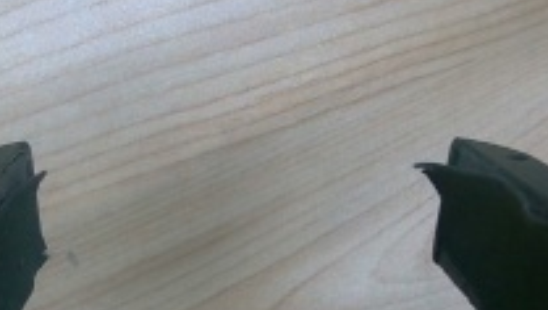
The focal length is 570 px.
> How much distance separates the camera from the spot at pixel (268, 200)? Answer in a sentence.
I'd say 16 centimetres.
> From where this photo was taken, how far away is the spot at pixel (502, 232)? Tell me briefly.
Estimated at 9 centimetres.
> From the camera, how far is the spot at pixel (541, 114)? Tell me briefly.
Depth: 18 centimetres.
